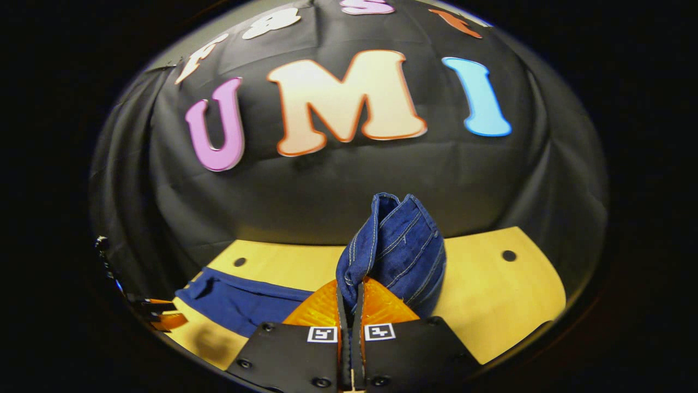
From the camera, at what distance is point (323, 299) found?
97 mm

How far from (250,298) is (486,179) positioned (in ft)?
2.23

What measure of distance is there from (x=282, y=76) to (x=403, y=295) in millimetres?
475

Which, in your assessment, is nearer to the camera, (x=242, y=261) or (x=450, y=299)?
(x=450, y=299)

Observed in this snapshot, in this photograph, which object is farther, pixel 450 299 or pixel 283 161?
pixel 283 161

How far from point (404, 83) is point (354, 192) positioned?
0.975 ft

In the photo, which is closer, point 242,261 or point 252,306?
point 252,306

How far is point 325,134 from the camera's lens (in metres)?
0.34

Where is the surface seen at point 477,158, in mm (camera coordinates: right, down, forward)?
(300, -113, 316)

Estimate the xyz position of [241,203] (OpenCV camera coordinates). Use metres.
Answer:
(-0.318, 0.008, 0.449)

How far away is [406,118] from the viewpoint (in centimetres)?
30.2

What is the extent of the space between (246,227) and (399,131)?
54.0cm

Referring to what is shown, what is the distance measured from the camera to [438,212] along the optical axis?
402 millimetres

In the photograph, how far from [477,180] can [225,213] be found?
753 mm

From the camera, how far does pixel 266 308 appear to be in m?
0.29

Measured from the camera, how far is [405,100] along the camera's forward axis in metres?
0.28

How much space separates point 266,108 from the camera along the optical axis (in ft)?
1.04

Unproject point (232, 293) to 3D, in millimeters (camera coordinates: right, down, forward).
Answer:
(-311, 279, 323)

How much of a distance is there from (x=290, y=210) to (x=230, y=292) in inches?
12.59

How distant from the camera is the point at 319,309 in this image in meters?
0.09

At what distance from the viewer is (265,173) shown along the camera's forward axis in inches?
15.57
